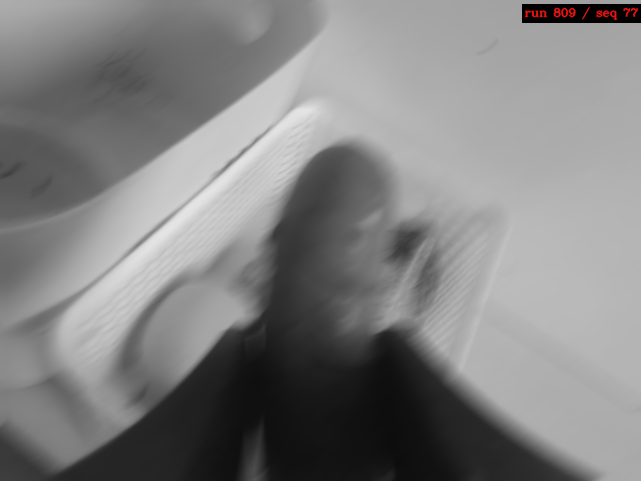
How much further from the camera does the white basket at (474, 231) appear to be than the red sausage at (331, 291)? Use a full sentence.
Compared with the red sausage at (331, 291), the white basket at (474, 231) is farther from the lens by 217 millimeters.
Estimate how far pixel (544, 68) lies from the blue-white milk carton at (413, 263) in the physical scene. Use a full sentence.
The 3D distance between the blue-white milk carton at (413, 263) and pixel (544, 68) comes to 124 millimeters.
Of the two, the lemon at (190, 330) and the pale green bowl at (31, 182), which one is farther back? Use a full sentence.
Measured from the camera, the farther of the lemon at (190, 330) and the pale green bowl at (31, 182) is the pale green bowl.
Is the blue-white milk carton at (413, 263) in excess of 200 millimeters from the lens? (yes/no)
Yes
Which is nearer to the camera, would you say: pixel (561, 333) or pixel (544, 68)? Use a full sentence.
Pixel (561, 333) and pixel (544, 68) differ in depth, and the closer of them is pixel (544, 68).
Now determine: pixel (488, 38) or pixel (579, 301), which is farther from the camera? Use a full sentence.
Comparing how far pixel (488, 38) and pixel (579, 301) are from the camera, the farther is pixel (579, 301).
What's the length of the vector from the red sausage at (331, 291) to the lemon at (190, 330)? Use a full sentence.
A straight line from the red sausage at (331, 291) to the lemon at (190, 330) would be 160 millimeters long.
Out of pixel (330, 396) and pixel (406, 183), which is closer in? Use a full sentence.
Of pixel (330, 396) and pixel (406, 183), nearest the camera position is pixel (330, 396).
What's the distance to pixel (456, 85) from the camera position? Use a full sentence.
The distance between the lens and pixel (456, 85) is 292 millimeters.
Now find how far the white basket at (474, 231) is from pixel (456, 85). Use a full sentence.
Taking depth into account, pixel (456, 85) and the white basket at (474, 231) are 88 millimeters apart.
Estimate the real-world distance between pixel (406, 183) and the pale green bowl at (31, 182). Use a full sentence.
The distance of pixel (406, 183) from the pale green bowl at (31, 182) is about 224 millimeters.
